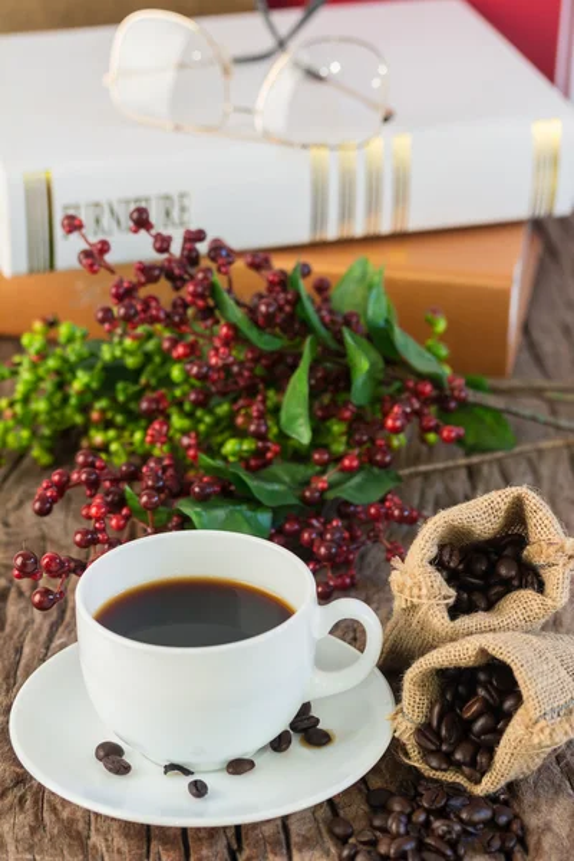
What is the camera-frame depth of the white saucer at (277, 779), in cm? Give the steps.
Opposite edges: (9, 719), (387, 750)
True span across the line of sight ≈ 14.4 cm
Span in pixels = √((387 − 9)² + (750 − 719)²) = 379 px
Focal length ≈ 2090 px
Depth = focal length × true span / span in pixels = 2090 × 14.4 / 379 = 79.4 cm
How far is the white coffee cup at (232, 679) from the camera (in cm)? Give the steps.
Opposite edges: (77, 643), (382, 643)
True span across the line of sight ≈ 11.5 cm
Span in pixels = 382 − 77 = 305 px
Depth = focal length × true span / span in pixels = 2090 × 11.5 / 305 = 78.8 cm
